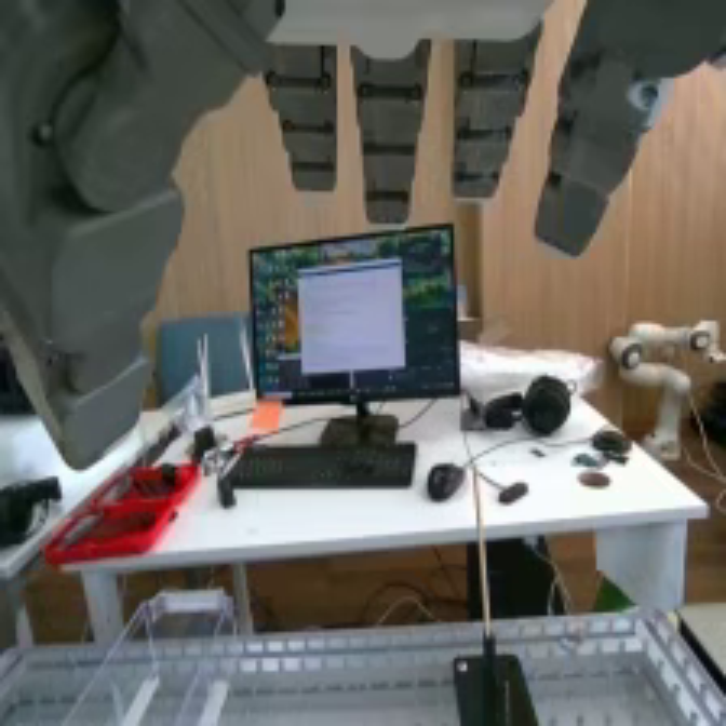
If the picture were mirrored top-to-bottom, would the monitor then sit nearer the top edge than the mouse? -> no
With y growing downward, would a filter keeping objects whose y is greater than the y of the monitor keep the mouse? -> yes
